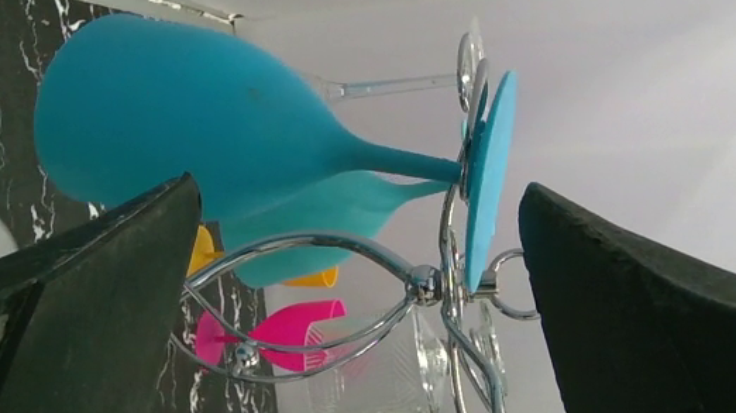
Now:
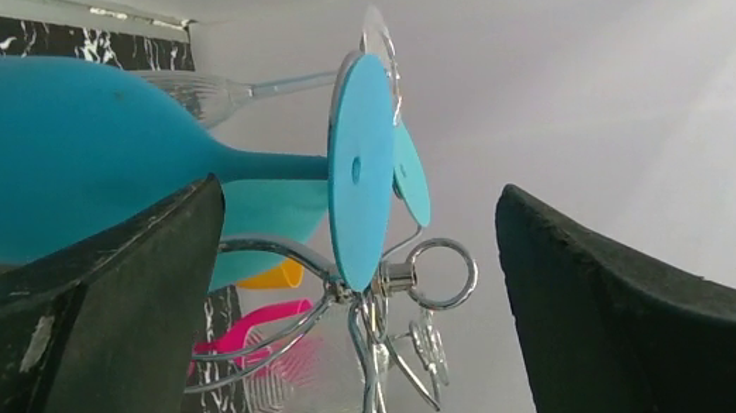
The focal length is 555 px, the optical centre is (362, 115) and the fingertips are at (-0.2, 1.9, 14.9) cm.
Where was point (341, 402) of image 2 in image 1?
[393, 403]
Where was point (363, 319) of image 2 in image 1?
[452, 322]
